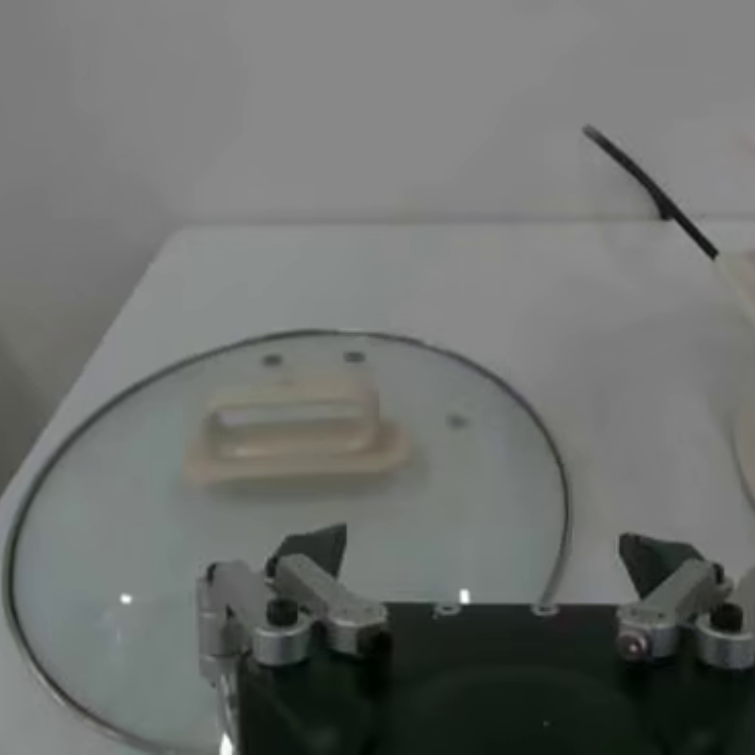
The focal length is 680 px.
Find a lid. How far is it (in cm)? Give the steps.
Location: (456, 511)
Edge pixels: (17, 639), (526, 405)
Size in the image = sqrt((526 - 17)^2 + (639 - 405)^2) = 560 px
True size: about 27.9 cm
Distance from the camera = focal length * true size / size in the image = 680 * 27.9 / 560 = 33.9 cm
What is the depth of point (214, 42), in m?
0.51
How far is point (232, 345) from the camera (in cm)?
44.9
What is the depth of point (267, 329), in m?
0.47
